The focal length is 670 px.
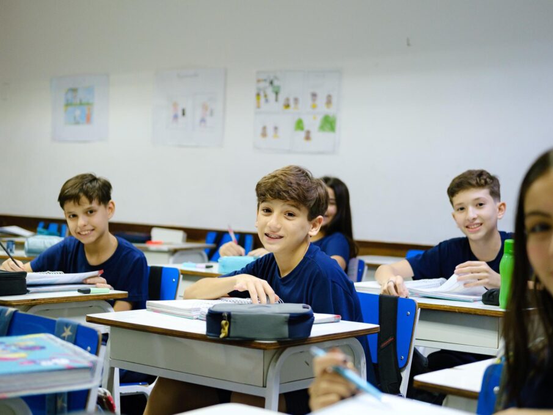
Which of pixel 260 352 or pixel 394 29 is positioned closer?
pixel 260 352

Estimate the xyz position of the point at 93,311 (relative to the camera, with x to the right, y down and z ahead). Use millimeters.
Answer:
(-707, 401, 2587)

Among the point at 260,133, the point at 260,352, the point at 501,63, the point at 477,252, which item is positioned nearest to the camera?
the point at 260,352

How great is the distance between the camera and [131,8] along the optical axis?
266 inches

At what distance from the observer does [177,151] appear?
6.42m

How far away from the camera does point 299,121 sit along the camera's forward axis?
5739 mm

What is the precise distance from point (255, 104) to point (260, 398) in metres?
4.34

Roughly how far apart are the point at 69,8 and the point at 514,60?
4.71 metres

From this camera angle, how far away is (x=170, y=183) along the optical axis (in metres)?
6.46

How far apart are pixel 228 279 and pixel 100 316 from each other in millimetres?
441

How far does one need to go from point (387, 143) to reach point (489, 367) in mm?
4225

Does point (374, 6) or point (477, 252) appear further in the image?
point (374, 6)

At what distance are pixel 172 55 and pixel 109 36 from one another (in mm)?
872

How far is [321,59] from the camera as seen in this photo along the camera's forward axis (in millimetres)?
5681

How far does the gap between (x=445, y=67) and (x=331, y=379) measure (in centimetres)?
447

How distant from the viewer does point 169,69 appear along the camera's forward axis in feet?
21.3

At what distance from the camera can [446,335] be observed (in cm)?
246

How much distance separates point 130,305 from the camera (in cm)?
287

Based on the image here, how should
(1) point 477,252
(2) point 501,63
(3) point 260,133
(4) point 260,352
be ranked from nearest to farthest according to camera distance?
(4) point 260,352
(1) point 477,252
(2) point 501,63
(3) point 260,133

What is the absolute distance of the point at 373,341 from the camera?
7.62 ft

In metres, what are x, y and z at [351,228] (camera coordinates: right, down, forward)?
(0.42, 0.12, 3.76)

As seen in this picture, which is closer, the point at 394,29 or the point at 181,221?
the point at 394,29

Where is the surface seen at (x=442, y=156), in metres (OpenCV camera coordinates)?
(1.26, -0.39, 5.13)
